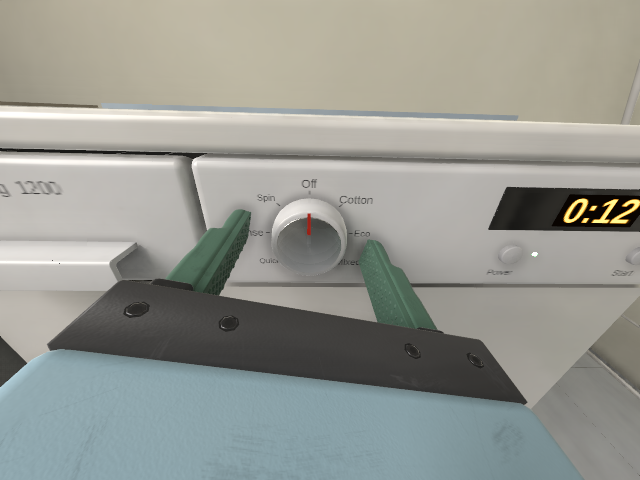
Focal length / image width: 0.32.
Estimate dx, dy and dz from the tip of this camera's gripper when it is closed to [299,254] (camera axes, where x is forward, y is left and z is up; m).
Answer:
(-0.006, 0.006, -0.011)

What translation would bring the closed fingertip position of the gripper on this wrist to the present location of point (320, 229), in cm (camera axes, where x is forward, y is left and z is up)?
(-1.4, -0.8, 0.5)

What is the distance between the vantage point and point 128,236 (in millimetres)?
161

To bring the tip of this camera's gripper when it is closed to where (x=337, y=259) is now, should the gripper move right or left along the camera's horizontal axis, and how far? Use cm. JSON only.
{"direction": "right", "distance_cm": 1.9}

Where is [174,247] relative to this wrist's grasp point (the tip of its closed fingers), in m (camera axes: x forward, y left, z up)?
(0.013, 0.100, -0.007)

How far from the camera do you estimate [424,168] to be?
0.469ft

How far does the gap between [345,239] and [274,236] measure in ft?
0.15

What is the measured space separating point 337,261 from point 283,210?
0.05 m

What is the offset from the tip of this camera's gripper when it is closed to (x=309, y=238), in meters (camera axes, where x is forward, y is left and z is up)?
(-0.012, -0.001, 0.000)

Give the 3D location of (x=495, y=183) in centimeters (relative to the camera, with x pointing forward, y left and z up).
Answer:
(14.8, -11.5, 3.7)

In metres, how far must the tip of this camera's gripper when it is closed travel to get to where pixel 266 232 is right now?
0.03

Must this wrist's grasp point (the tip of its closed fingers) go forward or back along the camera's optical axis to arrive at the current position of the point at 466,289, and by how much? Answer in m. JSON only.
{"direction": "forward", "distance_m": 0.045}

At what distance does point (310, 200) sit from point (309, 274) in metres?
0.05

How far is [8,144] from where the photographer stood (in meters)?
0.13

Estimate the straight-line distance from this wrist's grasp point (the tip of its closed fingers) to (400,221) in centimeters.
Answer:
6.6

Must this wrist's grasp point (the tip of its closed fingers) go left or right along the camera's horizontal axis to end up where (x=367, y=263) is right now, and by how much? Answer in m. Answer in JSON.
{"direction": "right", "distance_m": 0.038}

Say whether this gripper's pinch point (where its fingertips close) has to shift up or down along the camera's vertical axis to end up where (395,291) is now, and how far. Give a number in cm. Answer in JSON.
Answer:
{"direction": "down", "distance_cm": 2.6}

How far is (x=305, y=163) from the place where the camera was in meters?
0.14

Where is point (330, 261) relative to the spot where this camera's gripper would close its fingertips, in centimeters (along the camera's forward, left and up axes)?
(-0.3, -1.5, -1.5)

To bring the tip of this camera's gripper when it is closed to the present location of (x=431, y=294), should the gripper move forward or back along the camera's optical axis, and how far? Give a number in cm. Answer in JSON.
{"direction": "forward", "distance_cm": 4.7}
